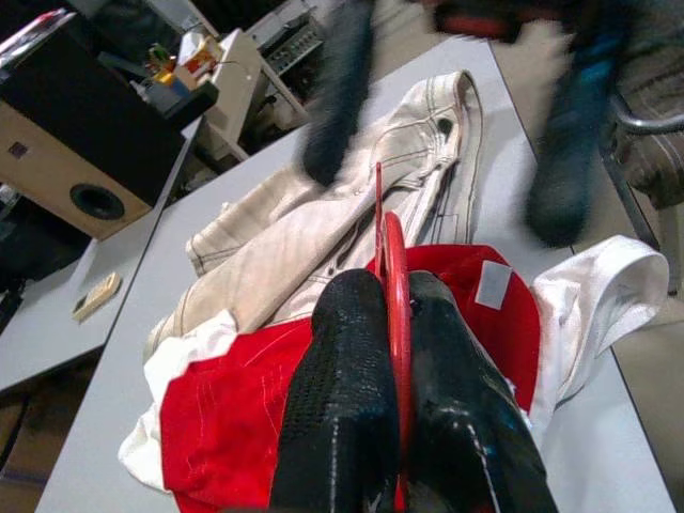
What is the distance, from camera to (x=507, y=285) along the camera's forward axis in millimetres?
270

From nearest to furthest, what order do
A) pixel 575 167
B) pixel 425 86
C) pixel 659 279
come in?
pixel 575 167 < pixel 659 279 < pixel 425 86

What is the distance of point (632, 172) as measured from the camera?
0.723 metres

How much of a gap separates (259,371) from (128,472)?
28.5 centimetres

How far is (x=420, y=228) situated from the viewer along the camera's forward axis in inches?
15.30

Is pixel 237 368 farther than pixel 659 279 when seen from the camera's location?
Yes

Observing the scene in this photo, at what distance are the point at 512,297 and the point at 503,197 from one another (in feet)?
0.515

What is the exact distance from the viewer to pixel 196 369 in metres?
0.423

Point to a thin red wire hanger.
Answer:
(379, 202)

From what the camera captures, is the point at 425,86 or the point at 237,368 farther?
the point at 425,86

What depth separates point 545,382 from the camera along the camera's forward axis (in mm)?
269

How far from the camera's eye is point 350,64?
0.400ft

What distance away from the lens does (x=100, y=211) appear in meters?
0.921

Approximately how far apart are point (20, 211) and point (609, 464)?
1.118 m

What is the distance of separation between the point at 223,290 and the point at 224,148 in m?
0.753

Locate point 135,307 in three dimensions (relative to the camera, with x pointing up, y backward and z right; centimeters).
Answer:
(-7.8, -71.2, -34.6)

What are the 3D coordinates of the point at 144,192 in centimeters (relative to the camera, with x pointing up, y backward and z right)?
(13.9, -89.3, -41.5)

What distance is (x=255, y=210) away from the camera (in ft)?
1.872
